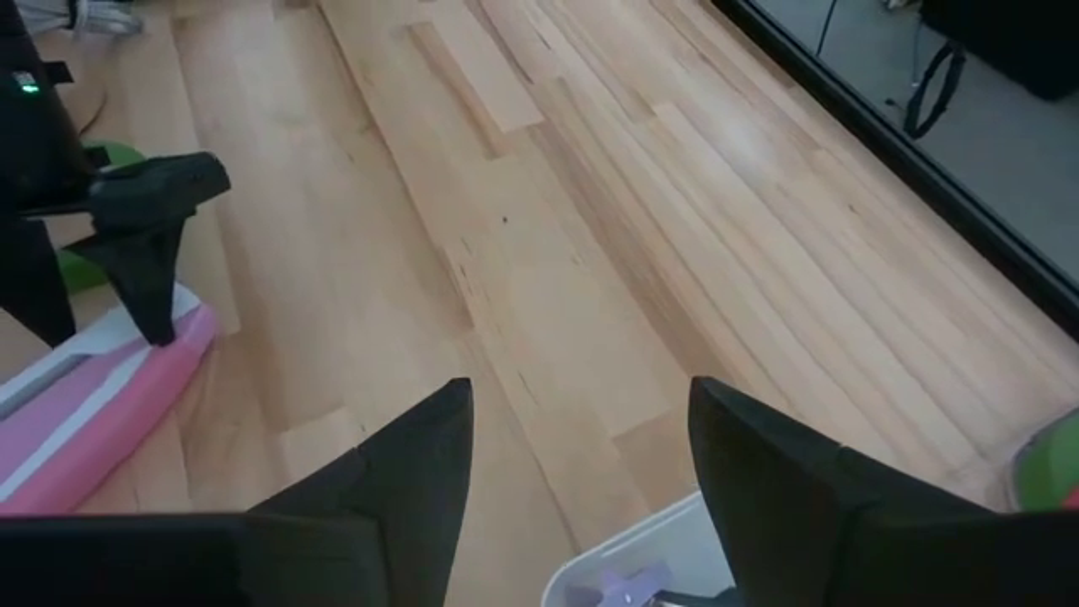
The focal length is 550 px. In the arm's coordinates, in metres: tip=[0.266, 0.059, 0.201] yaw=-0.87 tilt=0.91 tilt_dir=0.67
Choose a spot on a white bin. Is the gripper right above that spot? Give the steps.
White bin: pixel (671, 538)
Spot straight below the gripper: (542, 553)
Offset right in the image ≈ 0.058 m
Offset up in the image ≈ -0.001 m
Image right, in the arm's axes = (cos(yaw), sin(yaw)) = (cos(-0.87), sin(-0.87)) = (0.645, -0.764)
Image up, in the arm's axes = (-sin(yaw), cos(yaw)) = (0.764, 0.645)
Move = offset right · image right + offset up · image up = 0.058 · (0.645, -0.764) + (-0.001) · (0.764, 0.645) = (0.037, -0.045) m
Goal = tip + move = (0.266, 0.059) + (0.037, -0.045) = (0.303, 0.014) m
Length of the move = √(0.037² + (-0.045)²) = 0.058 m
Lined up (within 0.02 m)? 0.058 ≥ 0.02, so no
